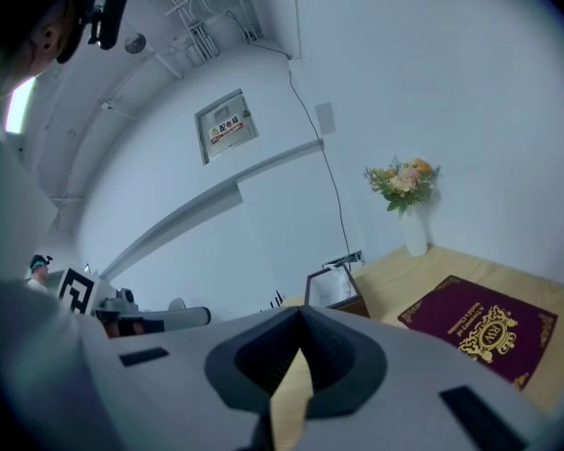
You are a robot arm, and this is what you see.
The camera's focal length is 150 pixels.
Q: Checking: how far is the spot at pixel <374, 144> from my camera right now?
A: 537 millimeters
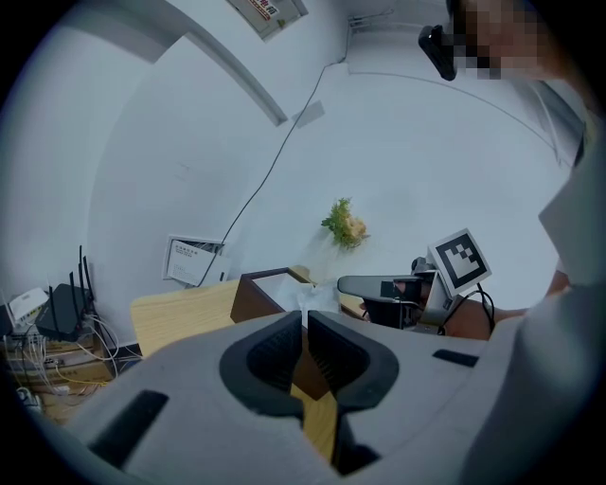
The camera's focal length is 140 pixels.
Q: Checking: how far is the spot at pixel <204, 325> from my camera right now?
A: 188 millimeters
